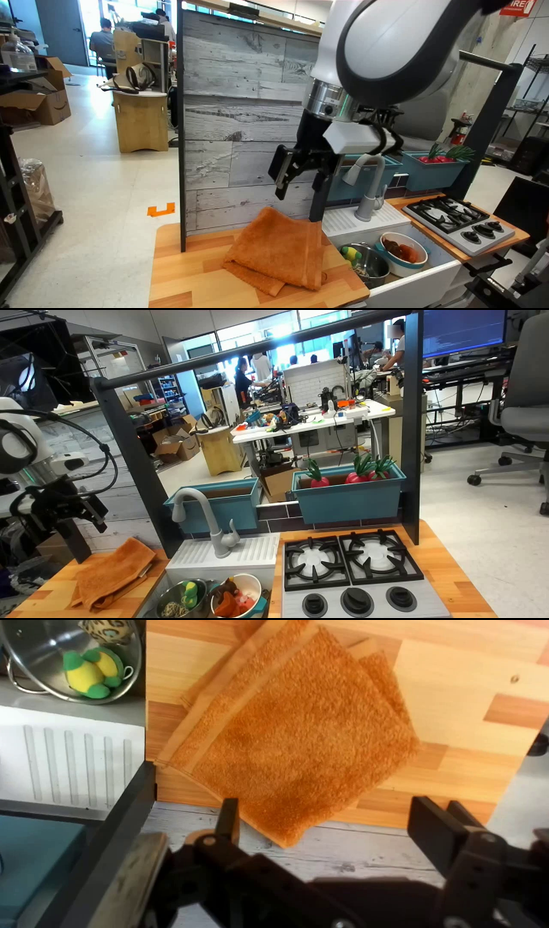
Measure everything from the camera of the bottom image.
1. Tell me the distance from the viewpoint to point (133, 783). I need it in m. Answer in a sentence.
Measured from the camera, point (133, 783) is 0.285 meters away.
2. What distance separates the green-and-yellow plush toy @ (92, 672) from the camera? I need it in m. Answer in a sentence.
From the viewpoint of this photo, the green-and-yellow plush toy @ (92, 672) is 0.327 meters away.
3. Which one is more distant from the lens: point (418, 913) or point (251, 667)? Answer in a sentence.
Out of point (418, 913) and point (251, 667), the one further from the camera is point (251, 667).
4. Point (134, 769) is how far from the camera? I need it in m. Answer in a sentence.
In camera coordinates, point (134, 769) has a depth of 0.325 meters.
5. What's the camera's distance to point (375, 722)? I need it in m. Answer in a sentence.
The z-distance from the camera to point (375, 722) is 0.294 meters.
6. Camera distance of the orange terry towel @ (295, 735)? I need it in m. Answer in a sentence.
From the lens, the orange terry towel @ (295, 735) is about 0.301 meters away.
